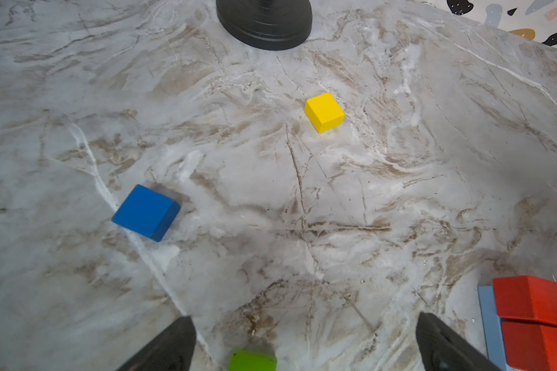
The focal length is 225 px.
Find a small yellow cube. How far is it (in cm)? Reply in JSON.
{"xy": [324, 112], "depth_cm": 22.6}
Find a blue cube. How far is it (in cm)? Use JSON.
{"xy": [146, 211], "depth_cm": 16.1}
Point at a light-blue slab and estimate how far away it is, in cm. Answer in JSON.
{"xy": [488, 320], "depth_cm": 19.2}
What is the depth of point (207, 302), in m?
0.16
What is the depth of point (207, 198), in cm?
18.8
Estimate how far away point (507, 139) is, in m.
0.29
